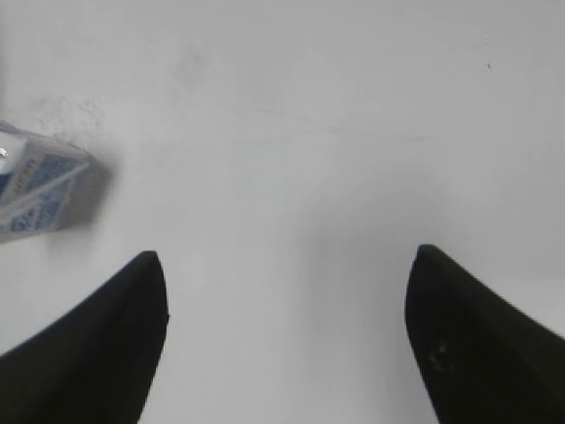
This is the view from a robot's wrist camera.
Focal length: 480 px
Query: Depth estimate for pixel <208, 176>, please. (in cm)
Result: 36.9 cm.
Query: Check: pixel <561, 16> nearer than 80 cm to camera? Write 1 for yes and 0 for no.
Result: 1
Query: Let me know the depth of pixel <309, 275>. (in cm)
Result: 38.0 cm.
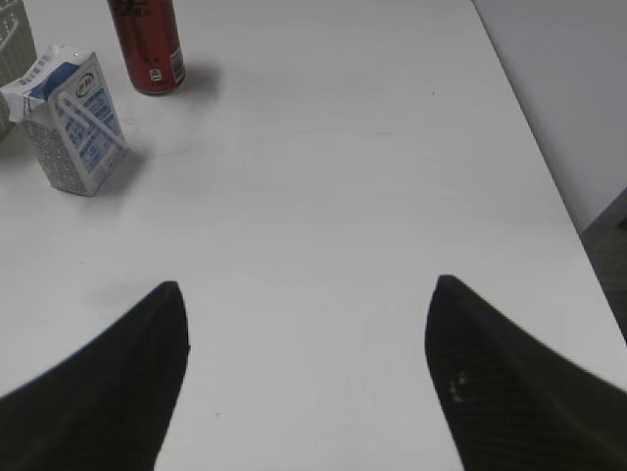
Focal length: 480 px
Query: Depth estimate for pixel <297, 33>, please. (in cm)
Result: 58.6 cm.
Query: Check: pixel <86, 172> nearer than 20 cm to camera? Write 1 for yes and 0 for no.
Result: 0
Query: Let me know the depth of pixel <350, 24>. (in cm)
Result: 60.8 cm.
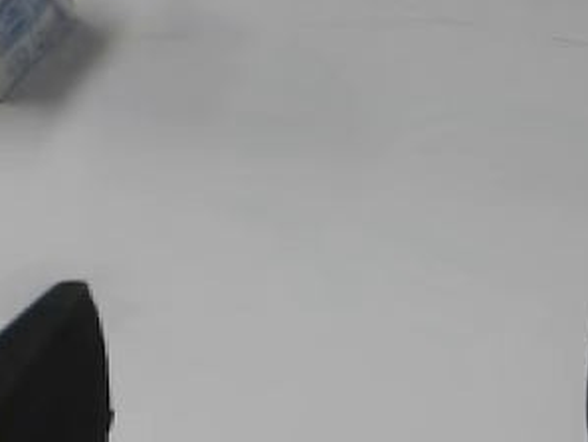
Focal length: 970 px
Query: Depth estimate for pixel <488, 375>, please. (in cm)
Result: 37.5 cm.
Query: Check: pixel <64, 199> nearer than 50 cm to camera? Write 1 for yes and 0 for no.
Result: 1
Query: Let me know the depth of pixel <367, 175>. (in cm)
Result: 42.8 cm.
